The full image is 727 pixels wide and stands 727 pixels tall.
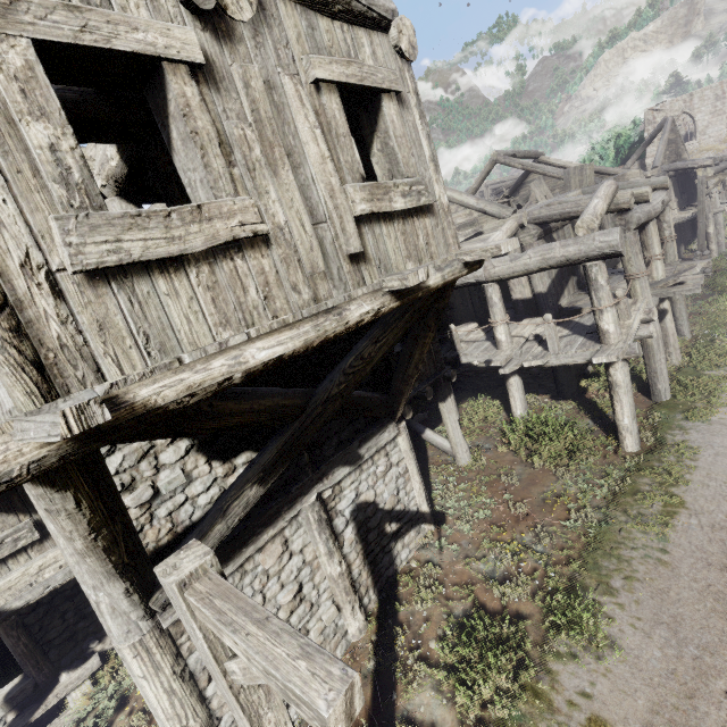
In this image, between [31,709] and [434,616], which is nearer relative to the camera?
[434,616]

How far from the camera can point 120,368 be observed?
7.39ft

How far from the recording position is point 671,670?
4.52 metres

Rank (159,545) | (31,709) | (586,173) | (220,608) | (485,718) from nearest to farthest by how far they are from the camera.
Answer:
(220,608) → (159,545) → (485,718) → (31,709) → (586,173)

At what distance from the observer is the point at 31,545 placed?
17.9ft

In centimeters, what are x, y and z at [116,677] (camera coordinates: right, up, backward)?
(-498, -633, -732)

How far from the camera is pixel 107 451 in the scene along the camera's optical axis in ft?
13.1

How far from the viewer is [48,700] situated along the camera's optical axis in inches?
278

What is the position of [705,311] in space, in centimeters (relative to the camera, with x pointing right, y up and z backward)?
(1326, 200, -1407)

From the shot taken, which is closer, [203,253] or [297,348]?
[203,253]

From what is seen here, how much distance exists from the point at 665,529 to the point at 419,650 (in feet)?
14.9

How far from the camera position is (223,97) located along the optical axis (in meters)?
2.77

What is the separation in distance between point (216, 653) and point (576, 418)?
929 centimetres

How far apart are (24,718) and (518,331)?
536 inches

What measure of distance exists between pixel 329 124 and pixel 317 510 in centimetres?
511

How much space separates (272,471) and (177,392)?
220 cm

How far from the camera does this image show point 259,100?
294 cm

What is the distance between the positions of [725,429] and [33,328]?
1124 centimetres

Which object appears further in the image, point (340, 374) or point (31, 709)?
point (31, 709)

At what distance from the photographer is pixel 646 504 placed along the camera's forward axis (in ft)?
21.9

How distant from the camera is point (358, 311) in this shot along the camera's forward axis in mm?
3492

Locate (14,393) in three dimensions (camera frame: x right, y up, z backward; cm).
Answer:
(-180, -15, -187)

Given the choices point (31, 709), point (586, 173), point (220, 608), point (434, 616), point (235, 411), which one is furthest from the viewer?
point (586, 173)
